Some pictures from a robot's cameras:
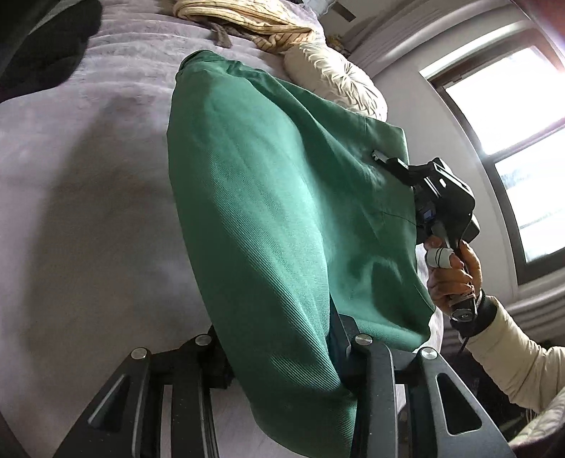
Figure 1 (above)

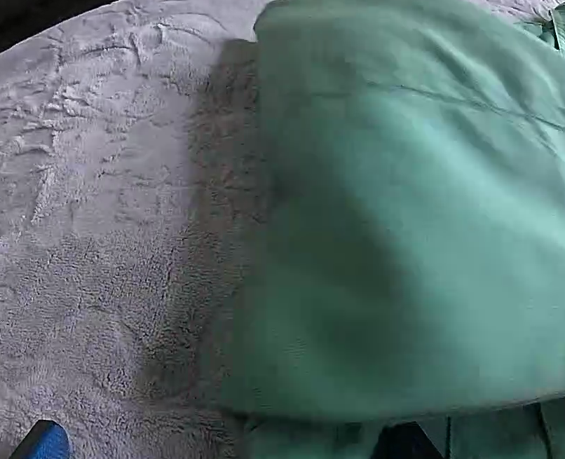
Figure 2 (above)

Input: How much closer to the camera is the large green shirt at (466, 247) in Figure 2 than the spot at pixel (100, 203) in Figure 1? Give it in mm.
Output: 71mm
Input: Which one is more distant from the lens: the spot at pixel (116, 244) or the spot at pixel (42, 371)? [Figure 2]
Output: the spot at pixel (116, 244)
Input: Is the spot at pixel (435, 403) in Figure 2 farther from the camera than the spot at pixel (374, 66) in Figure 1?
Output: no
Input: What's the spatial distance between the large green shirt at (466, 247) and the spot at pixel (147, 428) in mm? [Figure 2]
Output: approximately 107mm
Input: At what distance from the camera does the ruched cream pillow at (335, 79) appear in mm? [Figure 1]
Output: approximately 458mm
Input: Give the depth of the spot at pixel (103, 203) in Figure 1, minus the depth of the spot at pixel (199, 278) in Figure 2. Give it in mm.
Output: 25mm
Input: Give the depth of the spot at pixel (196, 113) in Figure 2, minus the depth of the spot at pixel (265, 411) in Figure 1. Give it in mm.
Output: 140mm
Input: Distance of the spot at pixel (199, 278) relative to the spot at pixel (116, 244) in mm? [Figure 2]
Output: approximately 36mm
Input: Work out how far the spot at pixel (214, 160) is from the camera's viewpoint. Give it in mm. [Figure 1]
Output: approximately 80mm
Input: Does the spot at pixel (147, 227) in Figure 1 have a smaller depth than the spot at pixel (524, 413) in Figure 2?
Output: no
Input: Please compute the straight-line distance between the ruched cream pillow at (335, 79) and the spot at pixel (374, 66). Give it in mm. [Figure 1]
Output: approximately 956mm
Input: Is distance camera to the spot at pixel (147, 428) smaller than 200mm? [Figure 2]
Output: yes
